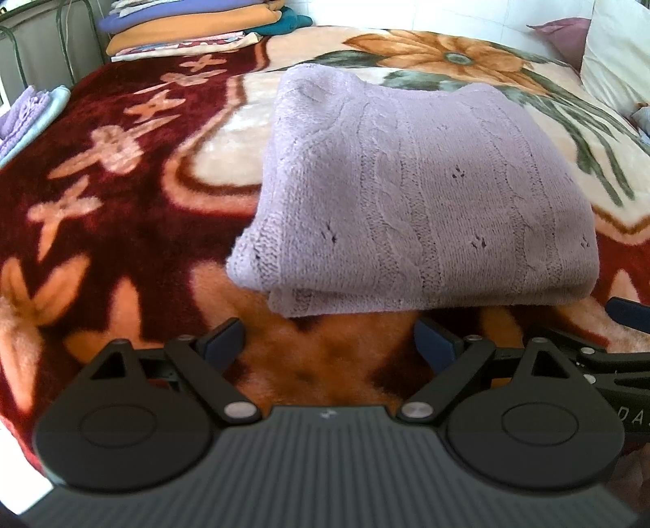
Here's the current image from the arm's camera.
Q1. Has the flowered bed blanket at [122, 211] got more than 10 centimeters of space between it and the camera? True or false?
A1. True

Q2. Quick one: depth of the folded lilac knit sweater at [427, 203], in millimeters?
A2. 150

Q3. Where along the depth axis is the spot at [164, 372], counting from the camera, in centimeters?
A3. 8

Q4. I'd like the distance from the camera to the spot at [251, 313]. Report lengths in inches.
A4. 6

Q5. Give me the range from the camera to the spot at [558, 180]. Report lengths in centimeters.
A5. 15

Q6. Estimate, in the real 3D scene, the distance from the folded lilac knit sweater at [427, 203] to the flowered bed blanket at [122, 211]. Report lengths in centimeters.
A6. 22

